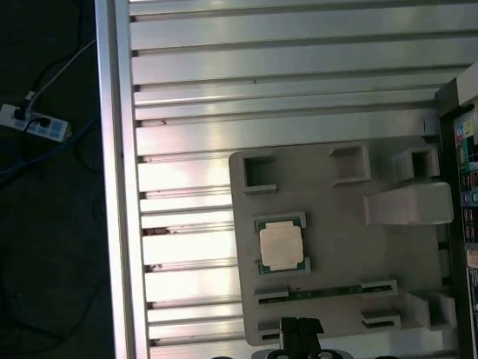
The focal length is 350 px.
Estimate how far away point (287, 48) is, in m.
0.384
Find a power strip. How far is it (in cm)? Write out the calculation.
Location: (56, 131)
Edge pixels: (32, 134), (38, 113)
Apparent span = √((38 - 32)² + (134 - 113)²) = 22 px
Real span ≈ 7.4 cm
Distance = focal length × real span / apparent span = 350 × 7.4 / 22 = 117.7 cm
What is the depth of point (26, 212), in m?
1.159
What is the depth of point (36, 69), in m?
1.191
